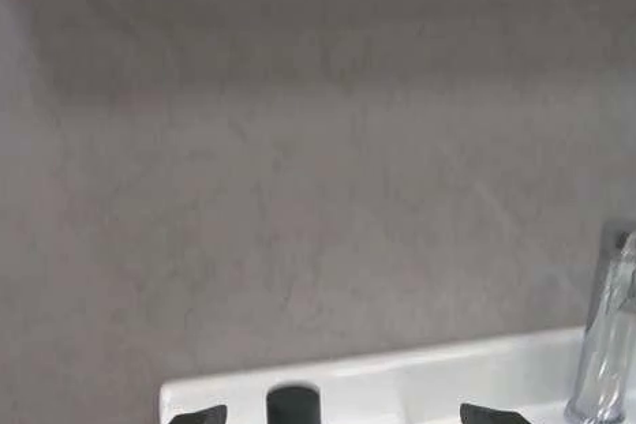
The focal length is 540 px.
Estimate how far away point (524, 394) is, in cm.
52.6
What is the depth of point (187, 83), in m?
0.417
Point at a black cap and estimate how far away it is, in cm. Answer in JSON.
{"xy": [292, 423], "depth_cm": 32.5}
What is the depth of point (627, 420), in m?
0.506
